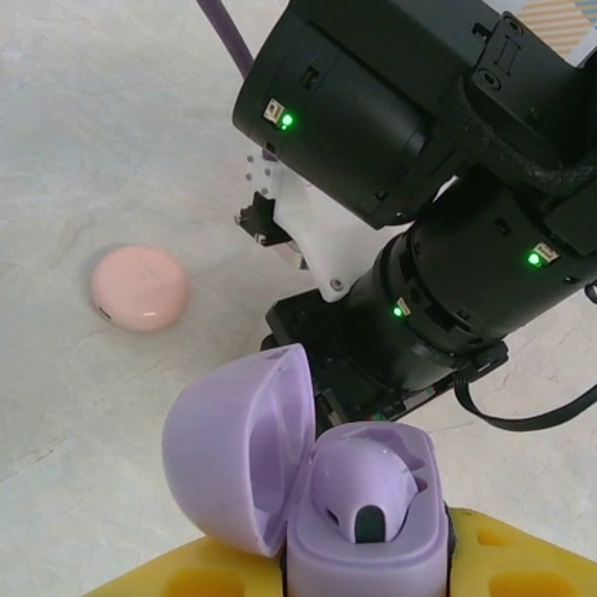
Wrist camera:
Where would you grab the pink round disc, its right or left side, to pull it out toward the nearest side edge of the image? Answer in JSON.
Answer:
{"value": "left"}
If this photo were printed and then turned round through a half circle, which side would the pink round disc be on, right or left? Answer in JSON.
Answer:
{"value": "right"}
